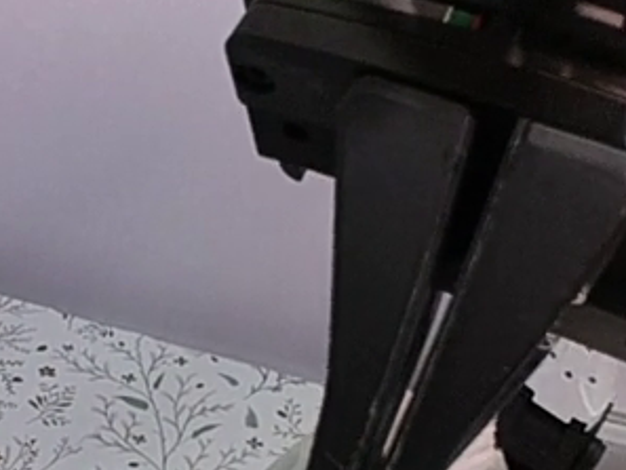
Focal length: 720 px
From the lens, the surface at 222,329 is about 78.1 centimeters away.
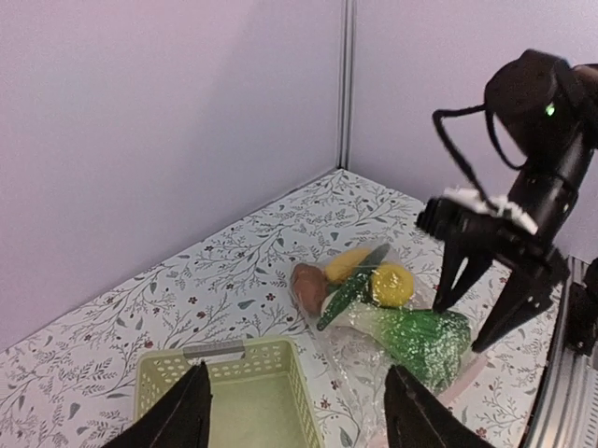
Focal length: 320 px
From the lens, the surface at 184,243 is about 67.2 centimeters away.
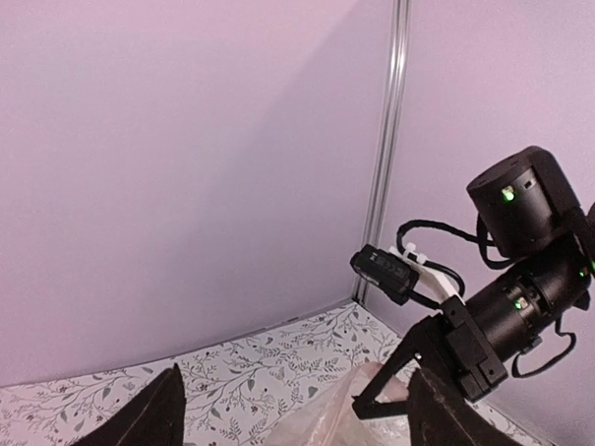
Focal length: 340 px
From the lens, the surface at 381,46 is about 66.8 centimeters away.
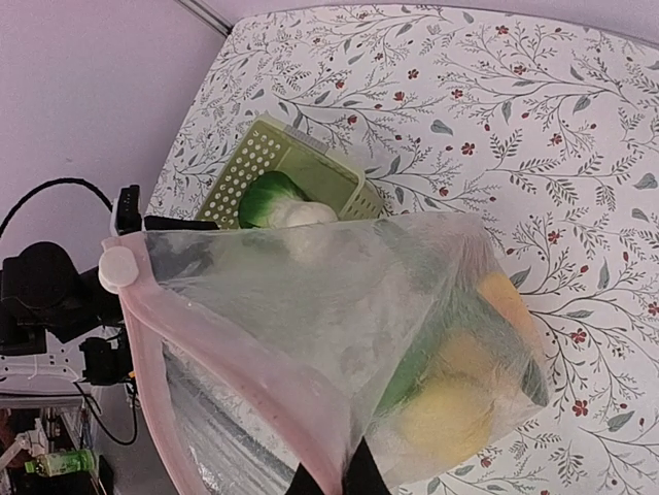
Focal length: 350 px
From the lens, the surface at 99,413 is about 71.3 centimeters away.
